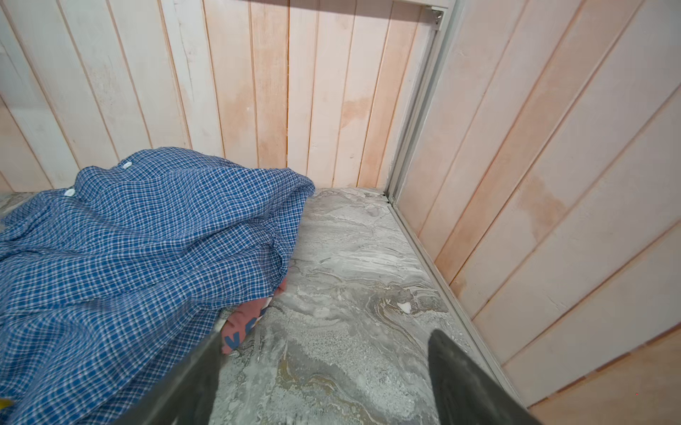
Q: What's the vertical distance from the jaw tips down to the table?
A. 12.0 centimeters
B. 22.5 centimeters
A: B
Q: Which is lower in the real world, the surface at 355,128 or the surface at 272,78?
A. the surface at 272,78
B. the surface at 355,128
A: B
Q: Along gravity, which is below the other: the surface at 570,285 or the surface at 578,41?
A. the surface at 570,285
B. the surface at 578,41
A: A
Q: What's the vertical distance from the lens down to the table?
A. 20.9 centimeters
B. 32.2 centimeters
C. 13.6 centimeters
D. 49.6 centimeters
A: B
